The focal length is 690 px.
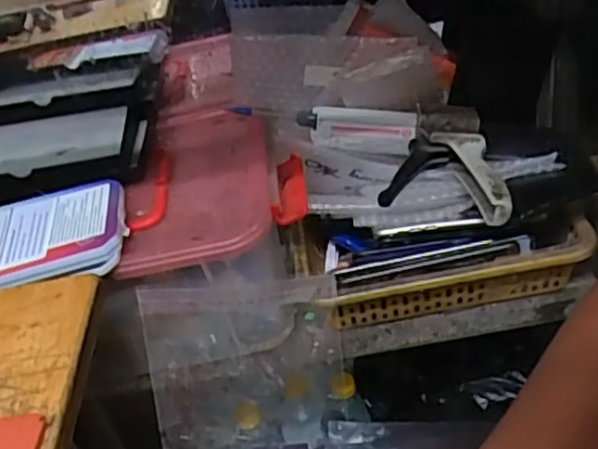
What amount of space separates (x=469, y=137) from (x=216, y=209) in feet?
0.759

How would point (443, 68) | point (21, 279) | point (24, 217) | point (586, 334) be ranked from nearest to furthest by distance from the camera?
point (586, 334), point (21, 279), point (24, 217), point (443, 68)

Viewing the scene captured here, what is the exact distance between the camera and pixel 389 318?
24.68 inches

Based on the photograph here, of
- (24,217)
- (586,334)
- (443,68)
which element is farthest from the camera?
(443,68)

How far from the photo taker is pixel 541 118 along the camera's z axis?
646 millimetres

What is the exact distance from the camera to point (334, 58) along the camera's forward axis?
0.608 m

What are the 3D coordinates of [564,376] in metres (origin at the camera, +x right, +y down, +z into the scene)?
(0.122, 0.070, 0.316)

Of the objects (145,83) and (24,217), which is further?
(145,83)

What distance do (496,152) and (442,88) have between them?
3.14 inches

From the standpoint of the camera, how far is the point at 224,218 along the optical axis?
559 millimetres

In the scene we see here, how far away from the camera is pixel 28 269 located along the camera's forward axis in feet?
1.688

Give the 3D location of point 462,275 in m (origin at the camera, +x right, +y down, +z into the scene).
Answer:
(0.137, 0.043, 0.578)

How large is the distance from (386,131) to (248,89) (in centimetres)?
13.5

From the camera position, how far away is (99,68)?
69.4cm

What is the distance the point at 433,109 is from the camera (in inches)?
25.26

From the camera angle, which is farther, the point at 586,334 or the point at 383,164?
the point at 383,164

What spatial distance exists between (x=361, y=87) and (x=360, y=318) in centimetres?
20.8

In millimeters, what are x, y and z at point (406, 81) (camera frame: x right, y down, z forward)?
(96, -128, 612)

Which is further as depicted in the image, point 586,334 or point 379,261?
point 379,261

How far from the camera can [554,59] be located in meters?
0.617

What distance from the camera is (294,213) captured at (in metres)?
0.593

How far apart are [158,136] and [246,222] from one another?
169 millimetres

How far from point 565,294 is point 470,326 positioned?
9.3cm
